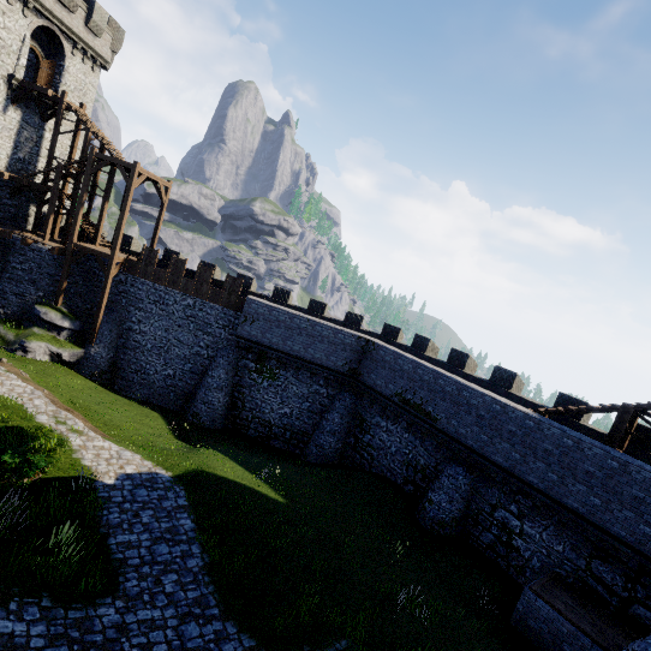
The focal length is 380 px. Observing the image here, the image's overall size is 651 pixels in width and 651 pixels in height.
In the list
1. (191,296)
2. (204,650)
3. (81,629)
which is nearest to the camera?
(81,629)

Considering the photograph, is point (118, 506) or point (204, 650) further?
point (118, 506)

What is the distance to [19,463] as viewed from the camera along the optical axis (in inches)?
507

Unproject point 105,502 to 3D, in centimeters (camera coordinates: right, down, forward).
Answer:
(-719, 581, 1239)

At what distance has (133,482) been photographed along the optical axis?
13824mm

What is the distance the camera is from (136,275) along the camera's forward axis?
1013 inches

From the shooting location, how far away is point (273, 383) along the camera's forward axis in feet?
82.7

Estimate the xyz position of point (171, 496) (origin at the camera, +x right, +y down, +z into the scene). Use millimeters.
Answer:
(-5567, 6210, 13711)

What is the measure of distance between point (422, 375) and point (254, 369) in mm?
11064

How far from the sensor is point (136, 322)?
85.6 ft

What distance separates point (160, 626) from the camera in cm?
897

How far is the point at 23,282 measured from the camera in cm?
2529

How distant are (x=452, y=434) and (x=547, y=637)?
7.88 metres

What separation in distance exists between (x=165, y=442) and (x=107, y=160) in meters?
17.7

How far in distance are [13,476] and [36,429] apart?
293cm

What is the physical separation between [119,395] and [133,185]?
13.3m

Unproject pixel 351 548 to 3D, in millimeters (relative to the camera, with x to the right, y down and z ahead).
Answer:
(980, 8450, 14269)

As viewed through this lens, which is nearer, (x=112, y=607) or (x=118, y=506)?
(x=112, y=607)

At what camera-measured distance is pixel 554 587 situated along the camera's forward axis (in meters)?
13.6

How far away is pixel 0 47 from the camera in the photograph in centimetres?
2411

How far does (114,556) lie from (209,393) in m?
14.1

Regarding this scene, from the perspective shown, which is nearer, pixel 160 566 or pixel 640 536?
pixel 160 566

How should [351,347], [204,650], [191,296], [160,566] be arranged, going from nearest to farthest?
[204,650]
[160,566]
[351,347]
[191,296]
